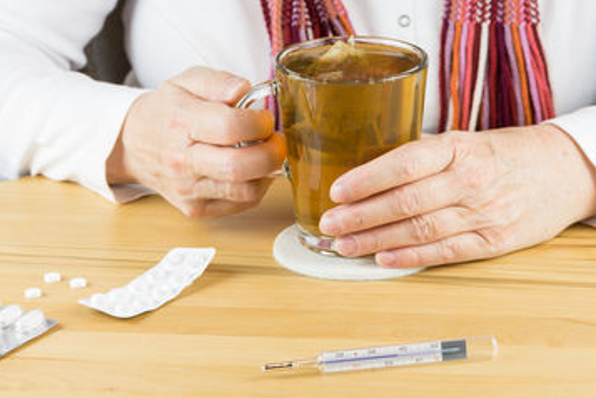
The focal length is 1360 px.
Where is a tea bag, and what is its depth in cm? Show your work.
Pixel: (341, 62)
Edge pixels: (311, 67), (368, 57)
Apparent span = √((368 − 311)² + (67 − 57)²) = 58 px
Actual span ≈ 3.4 cm
Distance = focal length × actual span / apparent span = 1360 × 3.4 / 58 = 79.7 cm
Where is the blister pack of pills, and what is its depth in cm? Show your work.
Pixel: (154, 283)
Edge pixels: (101, 311), (214, 253)
Apparent span = √((214 − 101)² + (311 − 253)²) = 127 px
Actual span ≈ 7.6 cm
Distance = focal length × actual span / apparent span = 1360 × 7.6 / 127 = 81.4 cm
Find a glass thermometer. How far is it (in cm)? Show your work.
Pixel: (394, 355)
Edge pixels: (262, 368), (496, 345)
Apparent span = √((496 − 262)² + (368 − 345)²) = 235 px
Actual span ≈ 12.7 cm
Distance = focal length × actual span / apparent span = 1360 × 12.7 / 235 = 73.5 cm
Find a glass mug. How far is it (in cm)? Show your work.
Pixel: (341, 114)
Edge pixels: (299, 238), (379, 39)
Apparent span = √((379 − 299)² + (238 − 39)²) = 214 px
Actual span ≈ 12.8 cm
Distance = focal length × actual span / apparent span = 1360 × 12.8 / 214 = 81.3 cm
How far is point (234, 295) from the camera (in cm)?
81.2
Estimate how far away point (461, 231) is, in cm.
84.3
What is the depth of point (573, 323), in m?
0.771
